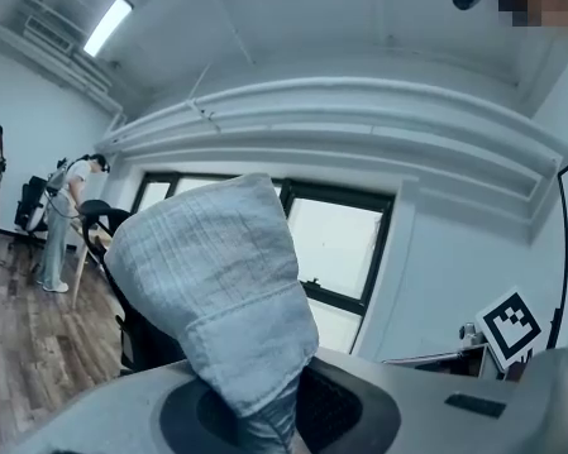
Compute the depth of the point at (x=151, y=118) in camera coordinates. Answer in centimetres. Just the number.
158.9

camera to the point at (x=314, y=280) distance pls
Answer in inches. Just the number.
59.3

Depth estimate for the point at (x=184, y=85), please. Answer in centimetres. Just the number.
242.4

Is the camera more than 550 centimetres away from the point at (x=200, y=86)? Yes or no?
No

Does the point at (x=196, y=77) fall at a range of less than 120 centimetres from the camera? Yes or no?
No

